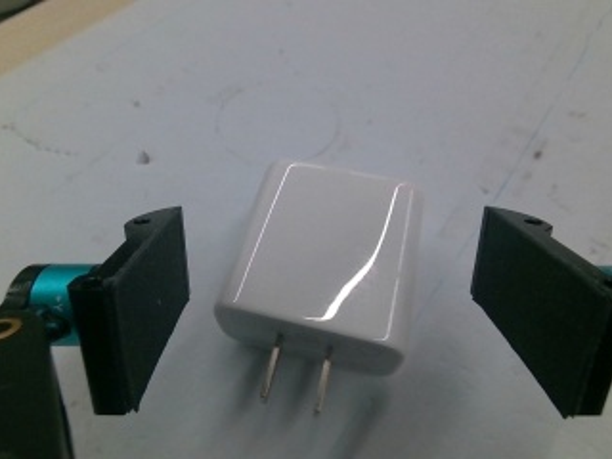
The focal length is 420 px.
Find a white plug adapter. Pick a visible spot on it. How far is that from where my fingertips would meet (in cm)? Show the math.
Where the fingertips would meet: at (330, 257), depth ≈ 11.4 cm
White plug adapter: at (326, 261), depth ≈ 10.3 cm
Forward = object depth - fingertip depth = 10.3 - 11.4 = -1.1 cm
Right of the fingertips ≈ -0.2 cm
Down from the fingertips ≈ 0.0 cm
Distance = √(forward² + right² + down²) = √((-1.1)² + (-0.2)² + 0.0²) = 1.1 cm
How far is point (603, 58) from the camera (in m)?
0.190
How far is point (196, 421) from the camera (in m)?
0.109
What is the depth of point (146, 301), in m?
0.078
